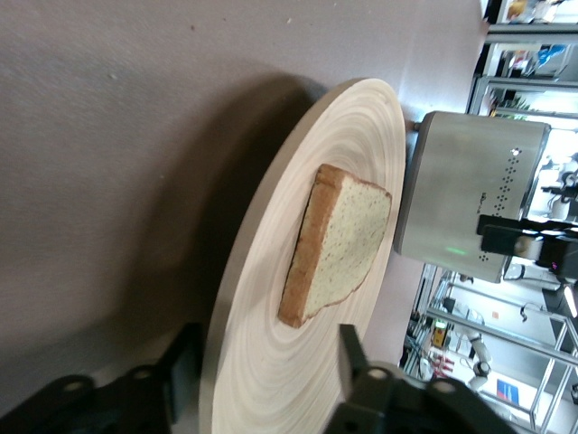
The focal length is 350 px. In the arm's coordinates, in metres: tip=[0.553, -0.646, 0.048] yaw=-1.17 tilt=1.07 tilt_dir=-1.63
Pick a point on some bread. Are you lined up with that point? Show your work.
Bread: pixel (344, 225)
Going straight down, the gripper lands at: (236, 337)
Offset right in the picture ≈ 0.102 m
Offset up in the picture ≈ 0.018 m
Picture right, in the arm's axes = (cos(yaw), sin(yaw)) = (cos(-1.17), sin(-1.17)) = (0.390, -0.921)
Picture up, in the arm's axes = (-sin(yaw), cos(yaw)) = (0.921, 0.390)
Move = offset right × picture right + offset up × picture up = 0.102 × (0.390, -0.921) + 0.018 × (0.921, 0.390) = (0.056, -0.087) m
New position = tip + move = (0.553, -0.646) + (0.056, -0.087) = (0.609, -0.733) m
Length of the move = √(0.056² + (-0.087)²) = 0.103 m
Lined up (within 0.02 m)? 0.103 ≥ 0.02, so no
